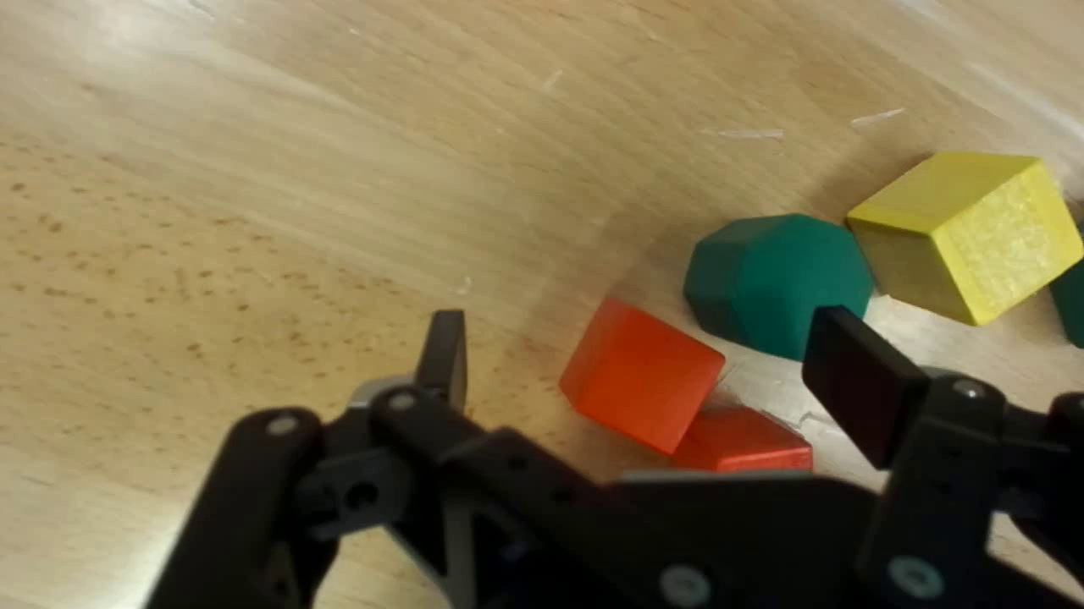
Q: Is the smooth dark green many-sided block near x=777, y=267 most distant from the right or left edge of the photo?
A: left
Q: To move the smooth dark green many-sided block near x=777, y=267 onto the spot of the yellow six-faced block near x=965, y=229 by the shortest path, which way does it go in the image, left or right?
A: right
